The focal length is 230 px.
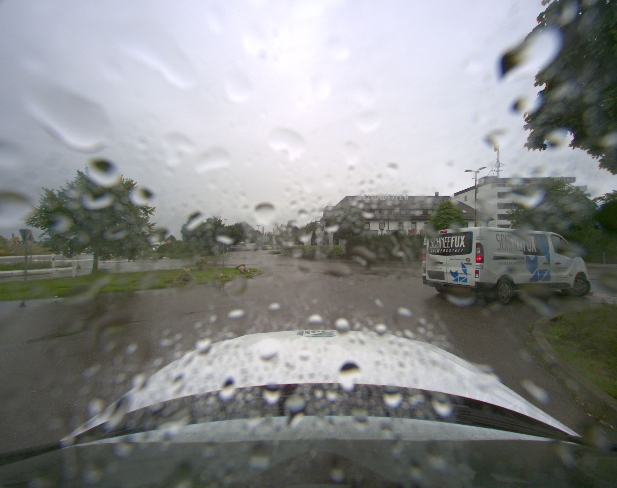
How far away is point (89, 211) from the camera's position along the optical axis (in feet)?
35.3

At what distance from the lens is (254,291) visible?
25.2 ft

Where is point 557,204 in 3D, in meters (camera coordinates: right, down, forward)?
(23.40, -3.56, 22.07)

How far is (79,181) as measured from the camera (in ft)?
36.2

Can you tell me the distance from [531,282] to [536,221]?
26.8 m

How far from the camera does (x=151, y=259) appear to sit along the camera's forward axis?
3296 cm

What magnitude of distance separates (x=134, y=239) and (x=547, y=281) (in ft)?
54.9

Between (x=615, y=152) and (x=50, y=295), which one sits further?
(x=50, y=295)

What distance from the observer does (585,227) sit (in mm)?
23888

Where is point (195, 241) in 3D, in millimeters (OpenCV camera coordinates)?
(-20417, -117, 40221)

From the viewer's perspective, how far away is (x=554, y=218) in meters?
23.4

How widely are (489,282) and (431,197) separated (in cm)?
5204

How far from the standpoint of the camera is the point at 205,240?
35921 mm

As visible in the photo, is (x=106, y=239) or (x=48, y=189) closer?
(x=48, y=189)

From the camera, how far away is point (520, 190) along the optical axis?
60.0m

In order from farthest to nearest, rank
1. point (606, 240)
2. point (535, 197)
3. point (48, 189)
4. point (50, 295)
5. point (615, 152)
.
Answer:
1. point (535, 197)
2. point (606, 240)
3. point (48, 189)
4. point (50, 295)
5. point (615, 152)

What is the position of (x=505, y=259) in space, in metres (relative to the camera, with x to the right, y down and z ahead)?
(4.92, 0.44, 5.90)

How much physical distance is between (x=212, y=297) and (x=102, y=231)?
940cm

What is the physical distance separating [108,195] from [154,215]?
9.57ft

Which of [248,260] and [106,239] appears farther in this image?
[248,260]

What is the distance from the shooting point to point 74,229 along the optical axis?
33.7ft

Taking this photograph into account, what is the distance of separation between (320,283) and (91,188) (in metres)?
12.0

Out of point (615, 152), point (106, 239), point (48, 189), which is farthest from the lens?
point (106, 239)
